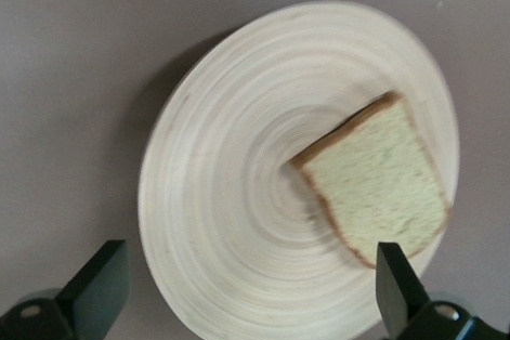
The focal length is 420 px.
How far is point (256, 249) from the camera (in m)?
0.36
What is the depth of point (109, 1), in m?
0.30
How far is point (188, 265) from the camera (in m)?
0.32
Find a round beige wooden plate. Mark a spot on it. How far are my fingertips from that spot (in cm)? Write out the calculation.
Where the fingertips would meet: pixel (253, 267), depth ≈ 16.4 cm
Round beige wooden plate: pixel (250, 266), depth ≈ 35.7 cm
Ahead = object depth − fingertip depth = 35.7 − 16.4 = 19.3 cm
Right of the fingertips ≈ -1.4 cm
Down from the fingertips ≈ 7.3 cm
Total distance = √(ahead² + right² + down²) = √(19.3² + (-1.4)² + 7.3²) = 20.7 cm
